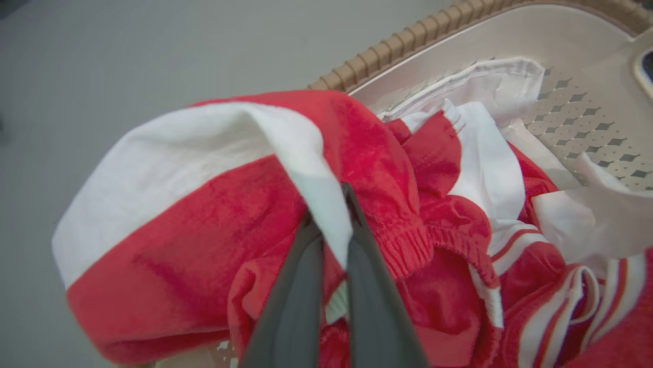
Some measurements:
How far away does the point at [233, 112] sit from the point where this was shot?
0.075 m
Which is farther from the spot the photo was taken from, the point at [205, 213] or the point at [463, 63]?
the point at [463, 63]
How far do you reckon the point at [233, 112] is from the point at [205, 213]?
0.039 m
0.22 m — is the point at [592, 239] closer than that to the camera?
yes
what depth is the point at [448, 96] at
0.164 m
What is the depth value of the point at [190, 286]?
0.092 m
For the log: distance between the point at [190, 286] and the point at [592, 239]?
0.216 m
